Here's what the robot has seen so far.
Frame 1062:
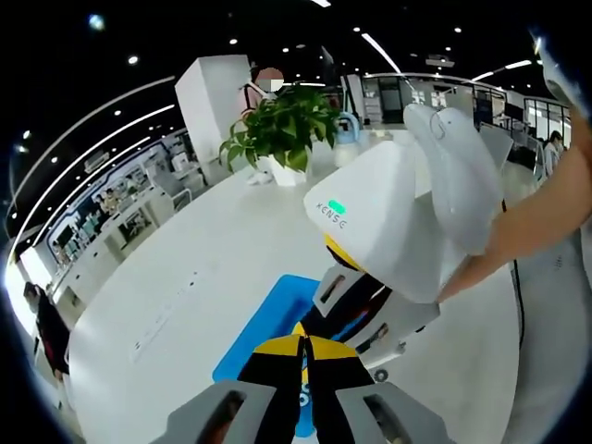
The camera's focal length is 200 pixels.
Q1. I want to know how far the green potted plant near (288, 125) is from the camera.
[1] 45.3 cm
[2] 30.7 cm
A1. 1

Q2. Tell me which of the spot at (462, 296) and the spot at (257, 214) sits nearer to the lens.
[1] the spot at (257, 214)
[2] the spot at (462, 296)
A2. 2

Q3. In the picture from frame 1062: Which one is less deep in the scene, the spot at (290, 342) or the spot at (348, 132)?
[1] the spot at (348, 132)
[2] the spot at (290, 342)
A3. 2

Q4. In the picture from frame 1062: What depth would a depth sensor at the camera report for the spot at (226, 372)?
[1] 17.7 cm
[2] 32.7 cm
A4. 1

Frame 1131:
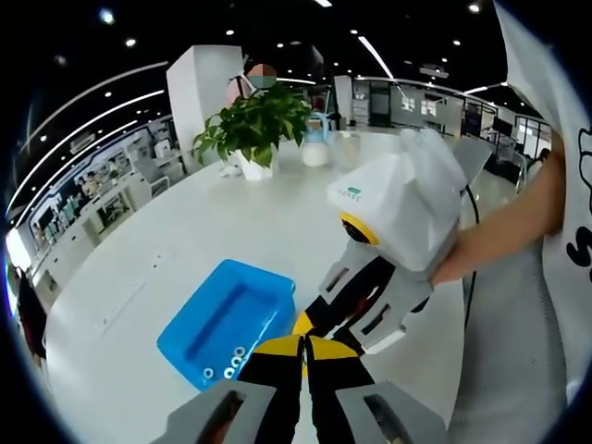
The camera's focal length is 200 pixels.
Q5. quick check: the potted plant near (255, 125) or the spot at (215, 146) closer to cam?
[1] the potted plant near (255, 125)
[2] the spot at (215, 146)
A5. 1

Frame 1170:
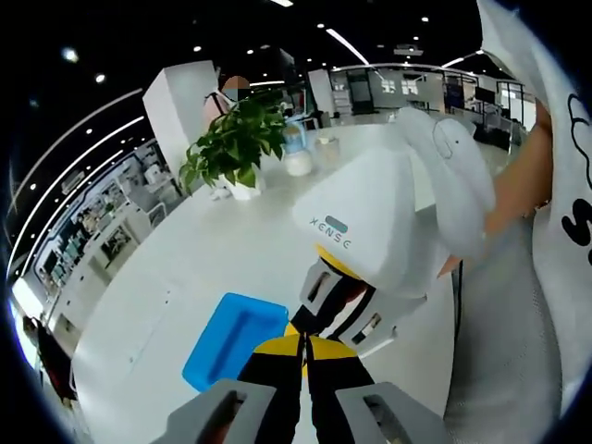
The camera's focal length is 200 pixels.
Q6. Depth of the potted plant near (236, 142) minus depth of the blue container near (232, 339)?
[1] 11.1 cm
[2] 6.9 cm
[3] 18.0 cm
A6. 3

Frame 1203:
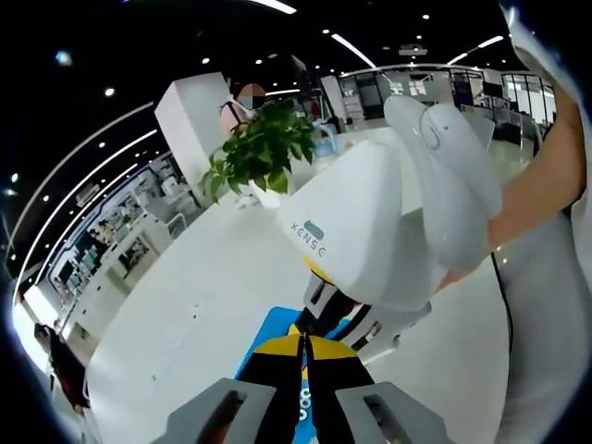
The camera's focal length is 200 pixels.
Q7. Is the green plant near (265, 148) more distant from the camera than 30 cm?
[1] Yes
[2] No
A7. 1

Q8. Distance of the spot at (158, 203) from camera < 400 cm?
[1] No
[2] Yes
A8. 2

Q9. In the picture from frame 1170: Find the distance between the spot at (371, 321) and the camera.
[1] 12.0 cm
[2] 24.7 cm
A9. 1

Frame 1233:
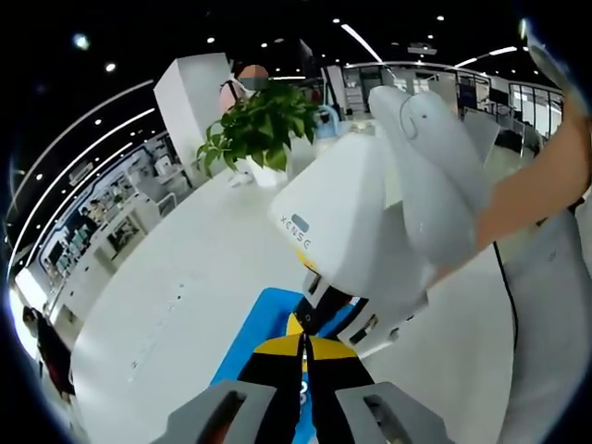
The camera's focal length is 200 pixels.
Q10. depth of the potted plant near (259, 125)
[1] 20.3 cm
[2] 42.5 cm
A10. 2

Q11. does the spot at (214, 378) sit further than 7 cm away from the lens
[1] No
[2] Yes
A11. 2

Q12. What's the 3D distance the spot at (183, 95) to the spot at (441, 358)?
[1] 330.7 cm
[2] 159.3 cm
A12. 1

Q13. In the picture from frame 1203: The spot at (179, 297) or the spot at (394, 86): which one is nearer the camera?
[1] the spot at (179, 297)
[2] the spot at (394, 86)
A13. 1

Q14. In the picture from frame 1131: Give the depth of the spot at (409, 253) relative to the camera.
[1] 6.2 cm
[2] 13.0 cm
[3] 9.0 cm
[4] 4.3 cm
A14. 3

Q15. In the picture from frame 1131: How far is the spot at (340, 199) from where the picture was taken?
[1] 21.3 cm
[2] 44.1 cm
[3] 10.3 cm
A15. 3

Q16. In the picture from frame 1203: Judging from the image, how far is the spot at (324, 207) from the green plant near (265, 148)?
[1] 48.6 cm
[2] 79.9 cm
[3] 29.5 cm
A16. 1

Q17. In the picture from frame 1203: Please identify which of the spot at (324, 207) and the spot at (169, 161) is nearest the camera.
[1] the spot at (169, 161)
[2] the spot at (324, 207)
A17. 2

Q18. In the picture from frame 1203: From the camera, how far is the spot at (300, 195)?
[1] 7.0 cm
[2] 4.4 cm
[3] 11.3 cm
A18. 1

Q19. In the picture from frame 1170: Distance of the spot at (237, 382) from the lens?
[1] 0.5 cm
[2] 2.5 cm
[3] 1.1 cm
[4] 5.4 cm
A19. 4

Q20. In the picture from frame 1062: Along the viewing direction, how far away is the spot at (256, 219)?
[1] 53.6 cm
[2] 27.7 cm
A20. 1

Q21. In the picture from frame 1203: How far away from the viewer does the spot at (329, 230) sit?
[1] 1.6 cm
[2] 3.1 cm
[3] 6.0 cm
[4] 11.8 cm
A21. 3

